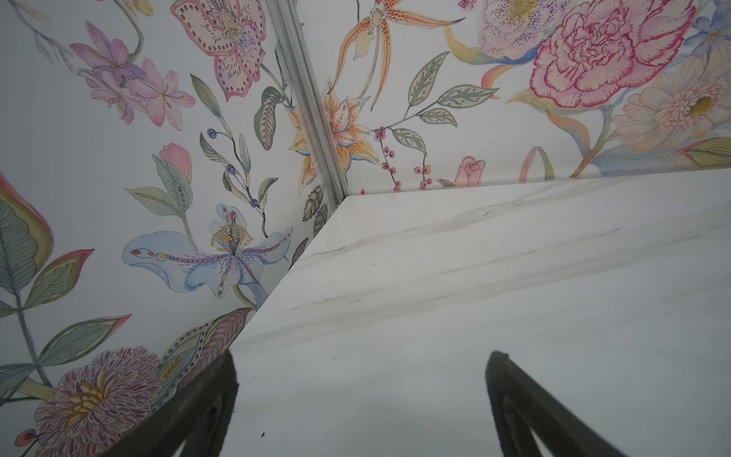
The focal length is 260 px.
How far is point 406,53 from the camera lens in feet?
1.357

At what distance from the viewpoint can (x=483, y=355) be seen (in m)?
0.205

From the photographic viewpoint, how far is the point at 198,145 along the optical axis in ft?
1.041

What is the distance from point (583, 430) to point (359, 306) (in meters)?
0.228

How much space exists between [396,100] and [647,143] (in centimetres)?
36.9

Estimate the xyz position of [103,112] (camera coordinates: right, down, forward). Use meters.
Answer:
(-0.244, -0.097, 0.240)

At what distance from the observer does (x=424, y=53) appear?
0.405 metres

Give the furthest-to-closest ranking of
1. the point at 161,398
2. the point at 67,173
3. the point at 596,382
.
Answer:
the point at 161,398
the point at 67,173
the point at 596,382

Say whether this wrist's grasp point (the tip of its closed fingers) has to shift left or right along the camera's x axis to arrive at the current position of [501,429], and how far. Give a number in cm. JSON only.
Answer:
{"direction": "right", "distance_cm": 4.7}

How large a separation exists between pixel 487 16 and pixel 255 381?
0.505 m

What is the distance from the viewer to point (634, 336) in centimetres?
19.0

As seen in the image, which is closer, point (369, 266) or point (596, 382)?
point (596, 382)

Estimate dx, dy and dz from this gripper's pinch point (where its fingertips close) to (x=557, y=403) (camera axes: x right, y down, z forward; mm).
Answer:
(53, -4, -26)

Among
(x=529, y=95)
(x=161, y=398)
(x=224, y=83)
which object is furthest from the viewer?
(x=529, y=95)

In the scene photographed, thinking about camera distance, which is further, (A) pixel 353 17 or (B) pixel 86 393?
(A) pixel 353 17

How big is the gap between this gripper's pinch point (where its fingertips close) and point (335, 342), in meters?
0.167

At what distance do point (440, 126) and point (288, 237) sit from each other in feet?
1.066

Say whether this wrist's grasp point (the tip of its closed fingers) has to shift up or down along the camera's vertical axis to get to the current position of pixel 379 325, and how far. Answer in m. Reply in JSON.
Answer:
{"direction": "down", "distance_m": 0.044}

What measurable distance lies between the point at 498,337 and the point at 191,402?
0.723ft

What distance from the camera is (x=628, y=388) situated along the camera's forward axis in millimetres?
166

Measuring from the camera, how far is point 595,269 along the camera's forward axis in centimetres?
24.5

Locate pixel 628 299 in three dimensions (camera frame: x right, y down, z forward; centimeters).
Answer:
(22.2, 6.0, 21.3)

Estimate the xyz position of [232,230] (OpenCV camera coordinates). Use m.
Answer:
(-0.180, 0.010, 0.356)

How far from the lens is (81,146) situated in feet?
0.744

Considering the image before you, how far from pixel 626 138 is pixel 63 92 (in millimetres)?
654

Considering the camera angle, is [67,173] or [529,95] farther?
[529,95]

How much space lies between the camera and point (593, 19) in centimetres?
32.4
